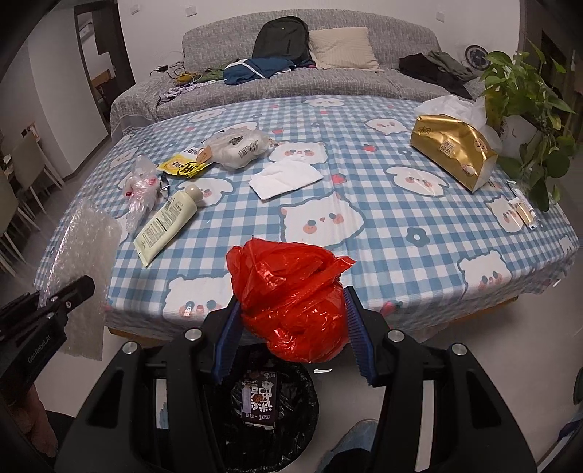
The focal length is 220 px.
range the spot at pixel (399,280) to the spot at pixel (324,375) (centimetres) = 47
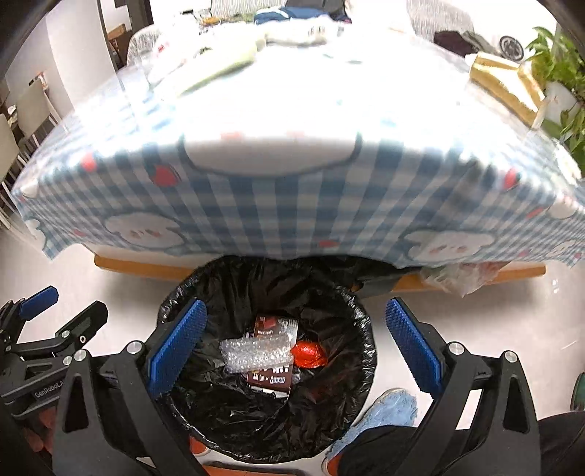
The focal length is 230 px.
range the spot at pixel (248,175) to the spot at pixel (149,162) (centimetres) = 7
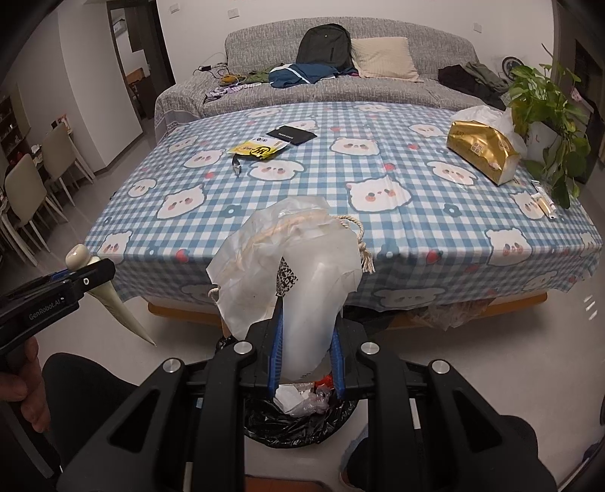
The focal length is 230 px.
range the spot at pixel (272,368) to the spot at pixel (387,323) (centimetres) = 48
